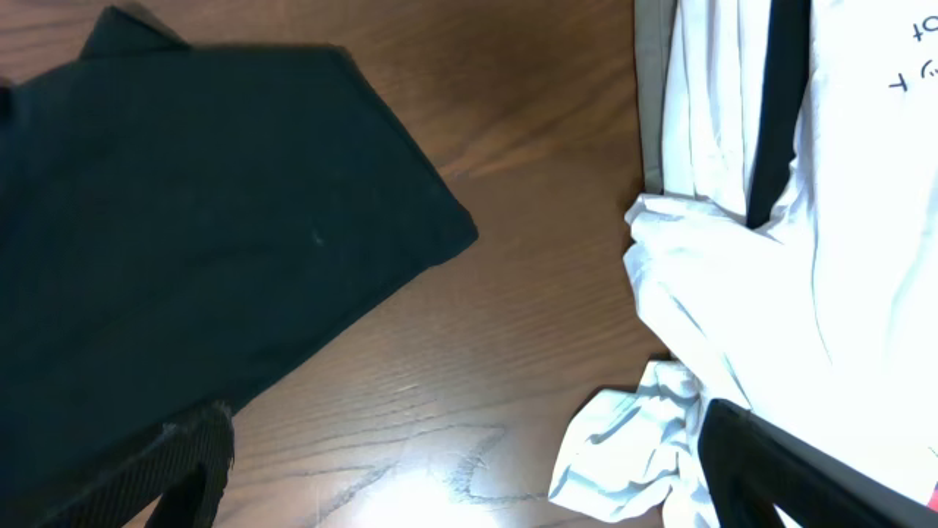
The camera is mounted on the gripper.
If this image were projected onto a see-through screen, is the cloth at (786, 305) on the left or right for viewers on the projector's side? Format: JSON
Answer:
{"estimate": "right"}
The cloth at (786, 305) would vanish from the frame earliest under a pan in which direction, right or left? Format: JSON
Answer:
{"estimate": "left"}
